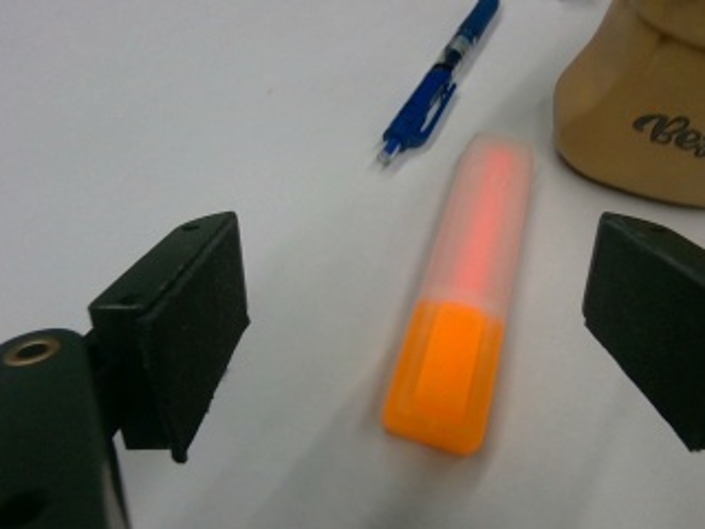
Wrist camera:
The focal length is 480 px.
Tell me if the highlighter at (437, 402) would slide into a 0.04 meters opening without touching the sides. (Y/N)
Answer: Y
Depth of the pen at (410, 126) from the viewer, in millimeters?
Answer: ~193 millimeters
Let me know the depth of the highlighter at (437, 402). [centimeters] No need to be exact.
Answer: ~12 centimeters
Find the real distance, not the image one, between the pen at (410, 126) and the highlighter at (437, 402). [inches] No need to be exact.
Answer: ~5 inches
